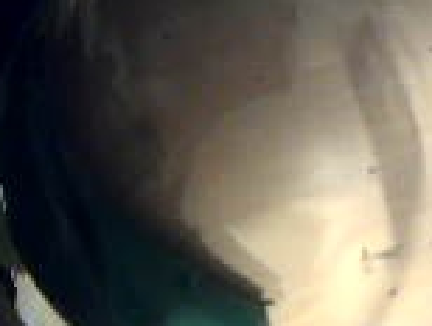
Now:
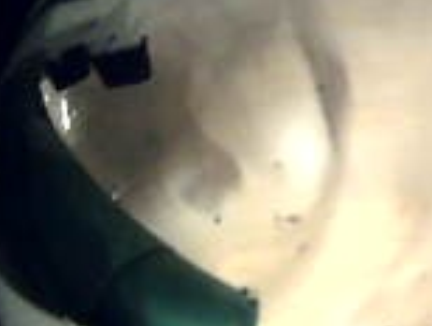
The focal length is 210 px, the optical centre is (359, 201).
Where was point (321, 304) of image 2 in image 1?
out of view
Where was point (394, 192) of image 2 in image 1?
out of view
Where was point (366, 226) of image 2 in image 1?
out of view
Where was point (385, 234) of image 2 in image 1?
out of view
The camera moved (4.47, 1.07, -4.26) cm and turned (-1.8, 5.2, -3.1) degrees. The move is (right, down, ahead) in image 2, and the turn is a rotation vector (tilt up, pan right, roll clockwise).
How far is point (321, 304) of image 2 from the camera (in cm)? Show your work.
Same point in image 1: out of view, so can't triangulate
Depth ≈ 16.3 cm
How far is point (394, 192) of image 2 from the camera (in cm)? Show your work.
Same point in image 1: out of view, so can't triangulate
Depth ≈ 14.4 cm
